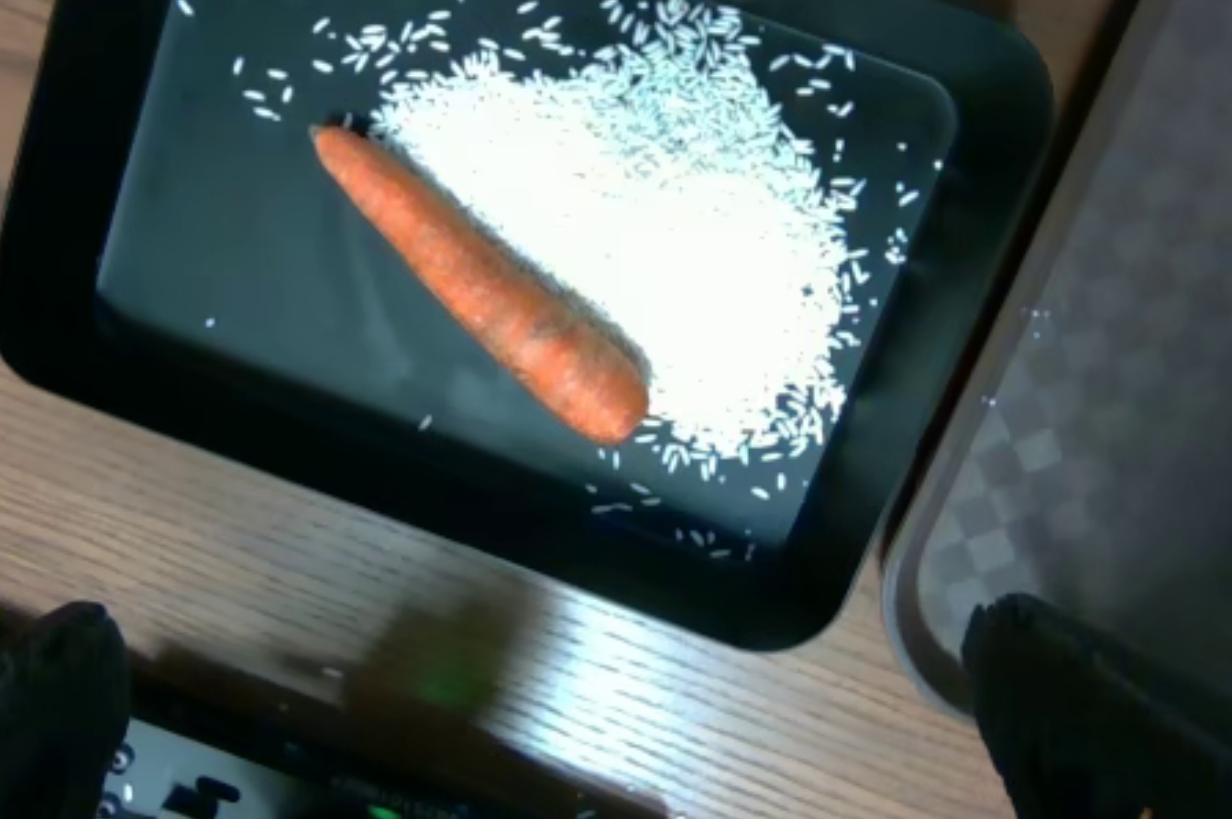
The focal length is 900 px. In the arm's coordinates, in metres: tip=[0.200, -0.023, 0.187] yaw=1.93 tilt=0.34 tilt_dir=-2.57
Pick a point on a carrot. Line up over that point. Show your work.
Carrot: at (567, 361)
Spot straight below the gripper: (579, 373)
Error right in the picture ≈ -0.003 m
Error up in the picture ≈ 0.003 m
Picture right, in the arm's axes = (cos(yaw), sin(yaw)) = (cos(1.93), sin(1.93)) = (-0.352, 0.936)
Picture up, in the arm's axes = (-sin(yaw), cos(yaw)) = (-0.936, -0.352)
Move = error right × picture right + error up × picture up = -0.003 × (-0.352, 0.936) + 0.003 × (-0.936, -0.352) = (-0.002, -0.004) m
Target = tip + move = (0.200, -0.023) + (-0.002, -0.004) = (0.198, -0.027) m
Length of the move = √((-0.002)² + (-0.004)²) = 0.004 m
Lined up before the move (within 0.02 m)? 0.004 < 0.02, so yes
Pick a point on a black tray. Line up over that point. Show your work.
Black tray: at (177, 380)
Spot straight below the gripper: (579, 373)
Error right in the picture ≈ -0.137 m
Error up in the picture ≈ -0.010 m
Picture right, in the arm's axes = (cos(yaw), sin(yaw)) = (cos(1.93), sin(1.93)) = (-0.352, 0.936)
Picture up, in the arm's axes = (-sin(yaw), cos(yaw)) = (-0.936, -0.352)
Move = error right × picture right + error up × picture up = -0.137 × (-0.352, 0.936) + (-0.010) × (-0.936, -0.352) = (0.058, -0.125) m
Target = tip + move = (0.200, -0.023) + (0.058, -0.125) = (0.258, -0.148) m
Length of the move = √(0.058² + (-0.125)²) = 0.138 m
Lined up before the move (within 0.02 m)? 0.138 ≥ 0.02, so no
